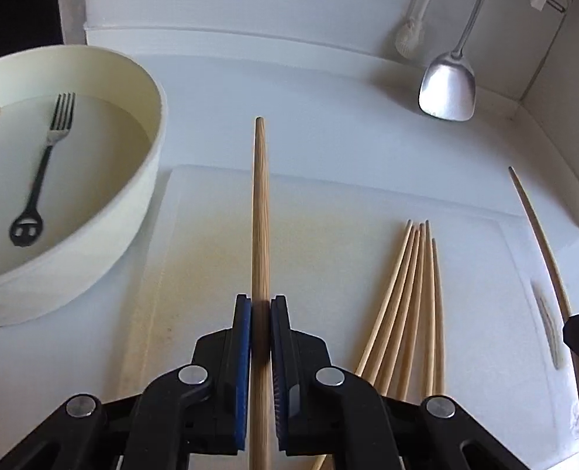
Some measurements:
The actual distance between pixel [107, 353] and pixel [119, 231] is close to 3.1 inches.
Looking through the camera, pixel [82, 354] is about 7.5 inches away.
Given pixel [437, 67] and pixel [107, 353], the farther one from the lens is pixel [437, 67].
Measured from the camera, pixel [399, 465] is 2.0 inches away.
